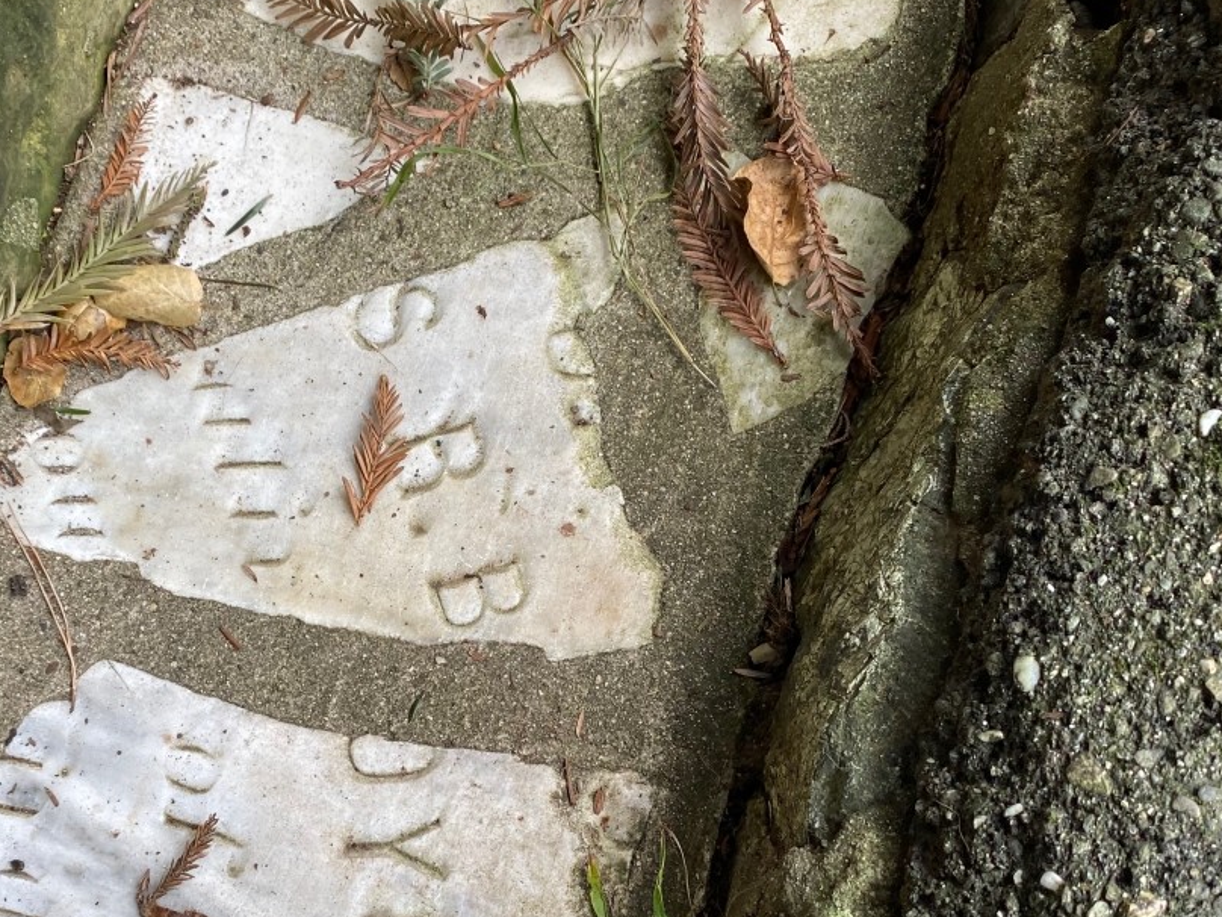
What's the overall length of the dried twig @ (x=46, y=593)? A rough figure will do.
Around 7 centimeters

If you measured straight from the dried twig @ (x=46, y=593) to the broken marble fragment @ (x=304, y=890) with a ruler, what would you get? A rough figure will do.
Around 13 centimeters

